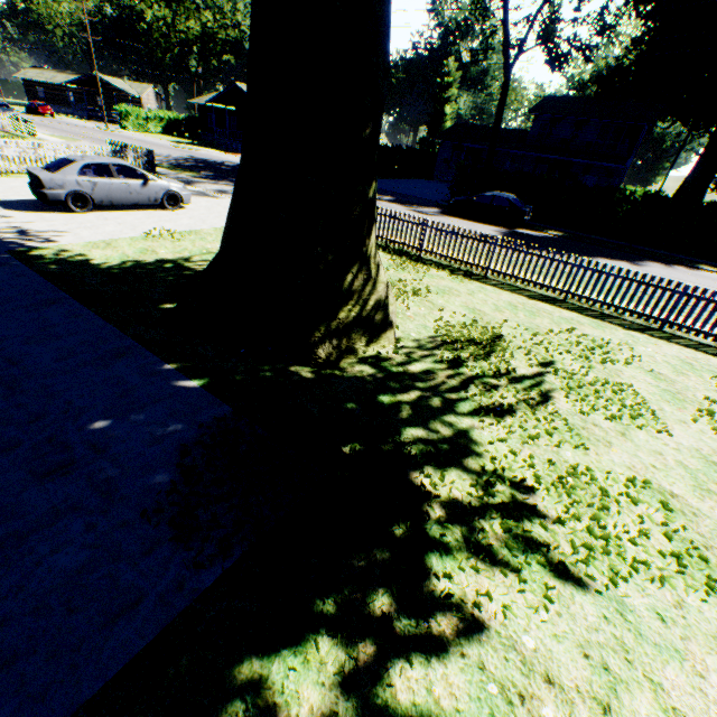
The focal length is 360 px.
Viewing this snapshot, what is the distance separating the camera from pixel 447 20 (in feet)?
250

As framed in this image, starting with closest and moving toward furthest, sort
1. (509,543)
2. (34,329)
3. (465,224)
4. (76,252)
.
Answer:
(509,543), (34,329), (76,252), (465,224)

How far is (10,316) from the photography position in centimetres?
620

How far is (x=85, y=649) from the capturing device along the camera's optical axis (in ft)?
8.54

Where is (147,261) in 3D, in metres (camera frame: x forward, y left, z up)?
(9.20, 5.42, 2.49)

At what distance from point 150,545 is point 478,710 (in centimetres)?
298

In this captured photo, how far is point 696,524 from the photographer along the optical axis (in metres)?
4.30

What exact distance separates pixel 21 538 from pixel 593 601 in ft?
17.2

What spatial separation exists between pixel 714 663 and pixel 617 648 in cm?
83

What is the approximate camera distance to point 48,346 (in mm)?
5609

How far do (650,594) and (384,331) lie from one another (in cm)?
501

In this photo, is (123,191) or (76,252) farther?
(123,191)

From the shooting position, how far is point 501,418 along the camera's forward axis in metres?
5.57

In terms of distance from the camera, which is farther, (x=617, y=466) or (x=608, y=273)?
(x=608, y=273)

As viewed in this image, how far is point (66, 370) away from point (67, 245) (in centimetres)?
625

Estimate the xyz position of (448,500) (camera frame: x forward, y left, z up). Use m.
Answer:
(4.14, -1.04, -1.64)

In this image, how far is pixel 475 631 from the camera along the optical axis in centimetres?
303

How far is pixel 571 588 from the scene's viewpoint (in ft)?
11.3

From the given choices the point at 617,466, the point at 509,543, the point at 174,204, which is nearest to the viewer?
the point at 509,543

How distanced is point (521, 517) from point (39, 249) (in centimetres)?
1185

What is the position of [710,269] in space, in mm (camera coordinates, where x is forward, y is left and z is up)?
(18031, -17721, 4480)

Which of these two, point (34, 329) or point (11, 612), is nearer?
point (11, 612)

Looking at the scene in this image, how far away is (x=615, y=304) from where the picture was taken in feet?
36.2
